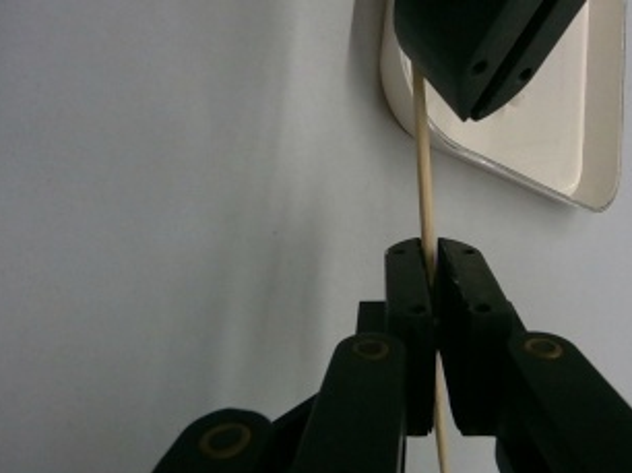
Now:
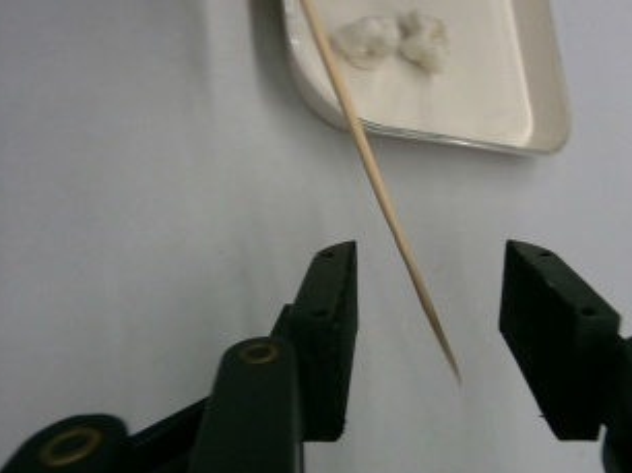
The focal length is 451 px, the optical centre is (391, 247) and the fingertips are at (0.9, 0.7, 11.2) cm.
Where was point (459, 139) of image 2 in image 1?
[515, 174]
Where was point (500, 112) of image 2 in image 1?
[555, 157]
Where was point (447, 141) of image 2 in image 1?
[504, 173]
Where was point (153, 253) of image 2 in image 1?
[210, 218]
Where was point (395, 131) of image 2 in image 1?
[463, 150]
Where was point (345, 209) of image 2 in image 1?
[396, 218]
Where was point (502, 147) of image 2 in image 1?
[553, 193]
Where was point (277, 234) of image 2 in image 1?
[331, 227]
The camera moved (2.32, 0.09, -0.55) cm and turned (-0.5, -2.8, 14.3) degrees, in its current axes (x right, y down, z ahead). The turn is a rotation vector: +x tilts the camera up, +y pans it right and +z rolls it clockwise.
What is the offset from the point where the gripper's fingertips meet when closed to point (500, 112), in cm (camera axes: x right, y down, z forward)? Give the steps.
Match in image 1: (555, 157)
Lens distortion: small
Corrected for the turn = (555, 157) rotated by (0.5, 2.8, -14.3) degrees = (552, 110)
Disparity in x = 552 - 500 = 52 px
Pixels from centre = 552 - 391 = 161 px
Depth = (focal length * move right - pixels from centre * move ahead) / disparity = (451 * 2.32 - 161 * (-0.55)) / 52 = (1046.32 - (-88.55)) / 52 = 1134.87 / 52 = 21.8 cm
Right of the camera = (x - centre x) * depth / focal length = (500 - 391) * 21.8 / 451 = 5.3 cm
Down from the camera = (y - centre y) * depth / focal length = (112 - 247) * 21.8 / 451 = -6.5 cm
Offset = (right, down, depth) - fingertips = (5.3, -6.5, 21.8) - (0.9, 0.7, 11.2) = (4.4, -7.2, 10.6) cm
Is that point where the fingertips would close? no
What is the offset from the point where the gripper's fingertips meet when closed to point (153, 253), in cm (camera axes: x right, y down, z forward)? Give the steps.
Match in image 1: (210, 218)
Lens distortion: small
Corrected for the turn = (210, 218) rotated by (0.5, 2.8, -14.3) degrees = (233, 257)
Disparity in x = 233 - 153 = 80 px
Pixels from centre = 233 - 391 = -158 px
Depth = (focal length * move right - pixels from centre * move ahead) / disparity = (451 * 2.32 - (-158) * (-0.55)) / 80 = (1046.32 - 86.9) / 80 = 959.42 / 80 = 12.0 cm
Right of the camera = (x - centre x) * depth / focal length = (153 - 391) * 12.0 / 451 = -6.3 cm
Down from the camera = (y - centre y) * depth / focal length = (253 - 247) * 12.0 / 451 = 0.2 cm
Offset = (right, down, depth) - fingertips = (-6.3, 0.2, 12.0) - (0.9, 0.7, 11.2) = (-7.2, -0.5, 0.8) cm
Is that point where the fingertips would close? no
